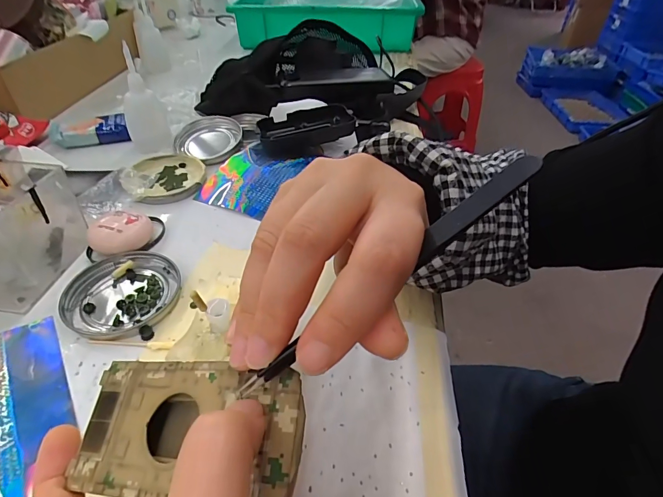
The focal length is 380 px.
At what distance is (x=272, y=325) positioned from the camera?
13.1 centimetres

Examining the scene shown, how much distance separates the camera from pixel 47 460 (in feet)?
0.50

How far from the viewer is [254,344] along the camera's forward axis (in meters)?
0.14

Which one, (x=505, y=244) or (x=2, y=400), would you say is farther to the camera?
(x=505, y=244)

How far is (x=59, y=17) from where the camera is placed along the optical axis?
52.0cm

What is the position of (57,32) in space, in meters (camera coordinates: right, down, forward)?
(-0.370, -0.291, 0.509)

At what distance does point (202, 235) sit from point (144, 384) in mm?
192

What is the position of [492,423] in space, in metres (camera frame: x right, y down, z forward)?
(0.171, 0.186, 0.414)

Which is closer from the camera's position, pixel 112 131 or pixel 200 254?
pixel 200 254

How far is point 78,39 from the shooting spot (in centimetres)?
52.7

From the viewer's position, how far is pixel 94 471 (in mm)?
147

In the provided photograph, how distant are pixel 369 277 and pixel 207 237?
0.25m

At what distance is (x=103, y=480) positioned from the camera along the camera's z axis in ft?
0.48

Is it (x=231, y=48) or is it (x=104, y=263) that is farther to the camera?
(x=231, y=48)

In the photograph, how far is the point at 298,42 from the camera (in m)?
0.60

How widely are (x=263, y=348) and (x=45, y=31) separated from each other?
60.3 centimetres

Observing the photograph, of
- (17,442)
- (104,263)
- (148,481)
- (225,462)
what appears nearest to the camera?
(225,462)

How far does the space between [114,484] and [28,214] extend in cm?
20.7

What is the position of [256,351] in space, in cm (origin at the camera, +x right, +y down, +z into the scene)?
(-2.7, 3.7, 13.5)

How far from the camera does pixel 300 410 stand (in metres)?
0.14

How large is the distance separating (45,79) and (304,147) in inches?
17.37

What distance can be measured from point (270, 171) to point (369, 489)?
299 millimetres

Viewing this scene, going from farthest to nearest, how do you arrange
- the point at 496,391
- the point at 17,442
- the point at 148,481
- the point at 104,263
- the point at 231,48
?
the point at 231,48, the point at 496,391, the point at 104,263, the point at 17,442, the point at 148,481
